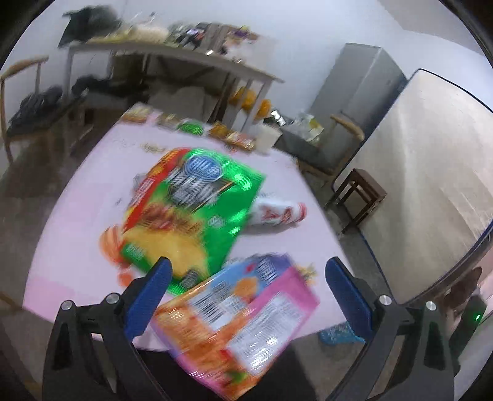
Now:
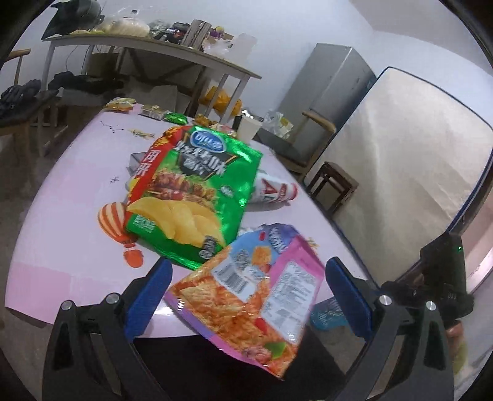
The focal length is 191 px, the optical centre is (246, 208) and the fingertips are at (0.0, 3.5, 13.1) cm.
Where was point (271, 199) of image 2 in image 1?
[272, 224]
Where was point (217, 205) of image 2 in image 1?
[204, 237]
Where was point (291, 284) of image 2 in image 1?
[273, 317]
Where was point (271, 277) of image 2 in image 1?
[251, 309]
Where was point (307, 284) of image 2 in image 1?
[290, 318]
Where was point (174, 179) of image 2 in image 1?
[163, 212]
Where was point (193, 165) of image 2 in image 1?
[183, 196]
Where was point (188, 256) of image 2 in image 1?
[172, 284]
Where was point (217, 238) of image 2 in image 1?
[200, 270]
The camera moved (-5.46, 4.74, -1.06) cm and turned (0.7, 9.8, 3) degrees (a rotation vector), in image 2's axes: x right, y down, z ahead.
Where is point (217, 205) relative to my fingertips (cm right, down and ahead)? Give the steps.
Same point in image 1: (204, 237)
Lens distortion: small
Corrected for the turn = (204, 237) rotated by (-0.7, -9.8, -3) degrees = (170, 244)
Parallax in x = 170 − 217 = -47 px
Pixels from centre = 170 − 246 = -76 px
Depth = (focal length × move right − pixels from centre × move ahead) ÷ parallax = (191 × (-5.46) − (-76) × (-1.06)) ÷ (-47) = (-1042.86 − 80.56) ÷ (-47) = -1123.42 ÷ (-47) = 23.9 cm
Right of the camera = (x − centre x) × depth ÷ focal length = (217 − 246) × 23.9 ÷ 191 = -3.6 cm
Down from the camera = (y − centre y) × depth ÷ focal length = (205 − 208) × 23.9 ÷ 191 = -0.4 cm
From the fingertips = (right, down, depth) − fingertips = (-3.6, -0.4, 23.9) − (0.0, 3.5, 13.1) = (-3.6, -3.9, 10.8) cm
If I closed now, would that point be between the fingertips? no
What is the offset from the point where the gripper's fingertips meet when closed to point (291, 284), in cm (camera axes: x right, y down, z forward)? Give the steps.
Same point in image 1: (273, 317)
Lens distortion: large, but it has little effect on this depth
Corrected for the turn = (273, 317) rotated by (-0.7, -9.8, -3) degrees = (246, 318)
Parallax in x = 246 − 291 = -45 px
Pixels from centre = 246 − 246 = 0 px
Depth = (focal length × move right − pixels from centre × move ahead) ÷ parallax = (191 × (-5.46) − 0 × (-1.06)) ÷ (-45) = (-1042.86 − 0) ÷ (-45) = -1042.86 ÷ (-45) = 23.2 cm
Right of the camera ≈ 6.0 cm
Down from the camera ≈ 10.0 cm
From the fingertips = (right, down, depth) − fingertips = (6.0, 10.0, 23.2) − (0.0, 3.5, 13.1) = (6.0, 6.5, 10.1) cm
If I closed now, would that point be between the fingertips? no
